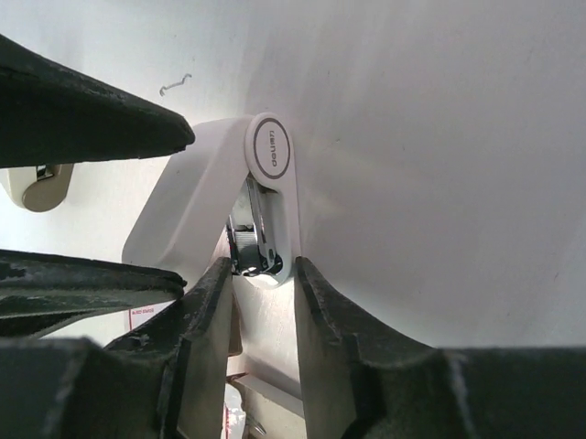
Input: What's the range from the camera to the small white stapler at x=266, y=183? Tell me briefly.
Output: Approximately 0.135 m.
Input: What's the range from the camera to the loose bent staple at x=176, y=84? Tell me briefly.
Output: Approximately 0.177 m.
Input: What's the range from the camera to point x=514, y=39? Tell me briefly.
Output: Approximately 0.105 m.
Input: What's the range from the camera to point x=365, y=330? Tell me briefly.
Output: Approximately 0.082 m.
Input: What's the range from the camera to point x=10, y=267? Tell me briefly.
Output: Approximately 0.073 m.
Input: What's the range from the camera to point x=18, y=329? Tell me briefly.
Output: Approximately 0.099 m.
